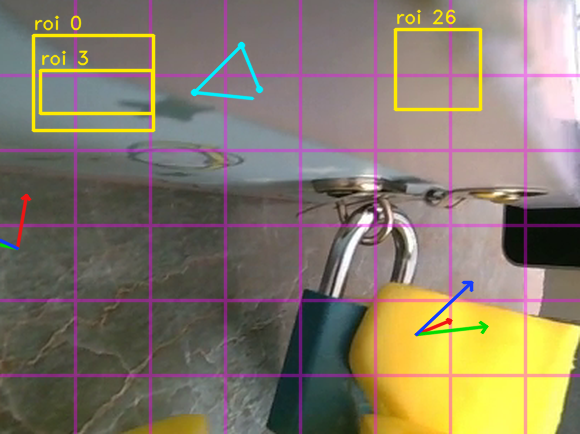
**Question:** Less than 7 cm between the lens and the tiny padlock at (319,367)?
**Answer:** nope

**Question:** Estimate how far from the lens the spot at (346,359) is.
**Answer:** 9.1 cm

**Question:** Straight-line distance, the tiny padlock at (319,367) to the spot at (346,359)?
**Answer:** 0.5 cm

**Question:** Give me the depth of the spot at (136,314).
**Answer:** 10.6 cm

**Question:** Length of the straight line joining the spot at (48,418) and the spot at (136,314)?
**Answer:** 2.4 cm

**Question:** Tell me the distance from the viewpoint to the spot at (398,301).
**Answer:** 9.0 cm

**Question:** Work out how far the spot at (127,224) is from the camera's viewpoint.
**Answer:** 10.5 cm

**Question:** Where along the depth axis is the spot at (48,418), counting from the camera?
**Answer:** 8.9 cm

